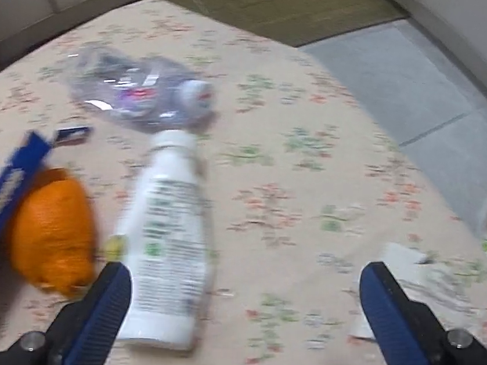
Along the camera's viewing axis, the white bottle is 23.6 centimetres out.
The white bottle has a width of 6.0 centimetres.
